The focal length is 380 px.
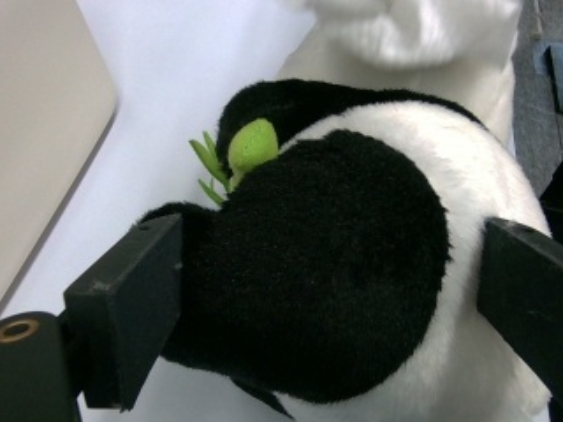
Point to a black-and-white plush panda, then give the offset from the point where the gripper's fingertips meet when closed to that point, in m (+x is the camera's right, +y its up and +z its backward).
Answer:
[345, 264], offset (0.003, -0.007, 0.012)

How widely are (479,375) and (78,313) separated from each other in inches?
3.97

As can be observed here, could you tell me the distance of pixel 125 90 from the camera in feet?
0.96

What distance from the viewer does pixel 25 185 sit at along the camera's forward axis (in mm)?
210

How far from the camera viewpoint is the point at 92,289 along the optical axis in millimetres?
63

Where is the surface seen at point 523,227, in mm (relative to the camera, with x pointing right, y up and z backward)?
(53, -4, -82)

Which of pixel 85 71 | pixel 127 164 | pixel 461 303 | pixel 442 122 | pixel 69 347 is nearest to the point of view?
pixel 69 347

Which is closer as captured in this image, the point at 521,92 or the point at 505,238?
the point at 505,238

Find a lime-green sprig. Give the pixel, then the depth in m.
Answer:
[248, 146], 0.121 m

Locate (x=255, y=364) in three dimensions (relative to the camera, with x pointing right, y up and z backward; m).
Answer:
(-0.007, -0.041, -0.101)

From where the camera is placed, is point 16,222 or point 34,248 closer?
point 16,222

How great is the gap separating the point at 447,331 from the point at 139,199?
0.679 feet

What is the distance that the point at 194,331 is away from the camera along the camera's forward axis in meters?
0.09

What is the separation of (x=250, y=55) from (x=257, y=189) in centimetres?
22.9

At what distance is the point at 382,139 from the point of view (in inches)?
4.52

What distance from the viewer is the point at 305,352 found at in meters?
0.10

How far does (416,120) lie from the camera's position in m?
0.12

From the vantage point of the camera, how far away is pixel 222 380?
0.20 m

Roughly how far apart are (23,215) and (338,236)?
19.3 cm
